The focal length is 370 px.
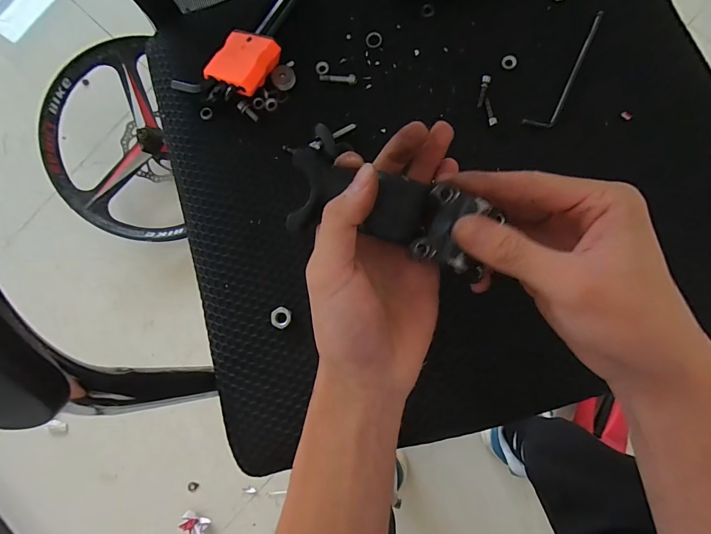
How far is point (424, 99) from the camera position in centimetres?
32.6

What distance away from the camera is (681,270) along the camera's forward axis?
29.0cm

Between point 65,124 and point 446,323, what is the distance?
39.11 inches

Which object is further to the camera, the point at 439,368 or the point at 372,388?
the point at 439,368

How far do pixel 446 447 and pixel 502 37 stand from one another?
68.0 cm

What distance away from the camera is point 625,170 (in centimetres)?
29.8

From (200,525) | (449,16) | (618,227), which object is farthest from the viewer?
(200,525)

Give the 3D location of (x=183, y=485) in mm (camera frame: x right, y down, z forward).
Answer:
(-353, 448, 766)

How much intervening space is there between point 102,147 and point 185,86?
733 mm

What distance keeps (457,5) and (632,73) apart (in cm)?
15.5

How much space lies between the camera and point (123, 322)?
84.4 centimetres

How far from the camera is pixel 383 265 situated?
228mm

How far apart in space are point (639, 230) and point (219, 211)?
0.977ft

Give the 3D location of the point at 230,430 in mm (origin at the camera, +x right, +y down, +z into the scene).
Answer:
(-106, 139, 316)

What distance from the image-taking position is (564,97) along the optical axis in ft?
1.002

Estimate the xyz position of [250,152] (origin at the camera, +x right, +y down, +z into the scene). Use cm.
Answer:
(-9.4, -10.2, 33.3)

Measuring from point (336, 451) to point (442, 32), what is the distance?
34.2cm

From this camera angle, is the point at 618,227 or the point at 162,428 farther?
the point at 162,428

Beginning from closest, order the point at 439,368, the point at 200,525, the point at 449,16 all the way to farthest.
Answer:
the point at 439,368
the point at 449,16
the point at 200,525

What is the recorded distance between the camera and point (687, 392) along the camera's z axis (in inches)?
6.68

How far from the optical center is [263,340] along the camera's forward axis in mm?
310

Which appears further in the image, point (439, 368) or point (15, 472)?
point (15, 472)

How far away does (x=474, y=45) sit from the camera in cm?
32.4
